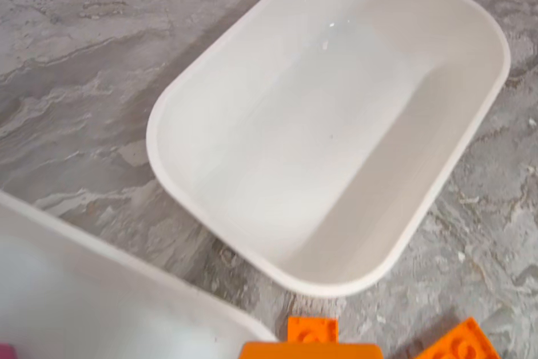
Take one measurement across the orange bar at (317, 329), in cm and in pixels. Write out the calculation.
Actual span ~ 3.2 cm
Edges: (287, 329), (337, 329)
Apparent span = 337 - 287 = 50 px
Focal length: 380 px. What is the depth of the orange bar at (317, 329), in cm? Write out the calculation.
Distance = focal length * actual span / apparent span = 380 * 3.2 / 50 = 24.3 cm
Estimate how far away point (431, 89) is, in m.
0.325
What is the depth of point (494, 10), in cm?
38.3
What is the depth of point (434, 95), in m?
0.320
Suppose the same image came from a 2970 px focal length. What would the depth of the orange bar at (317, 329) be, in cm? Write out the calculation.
Distance = focal length * actual span / apparent span = 2970 * 3.2 / 50 = 190.1 cm
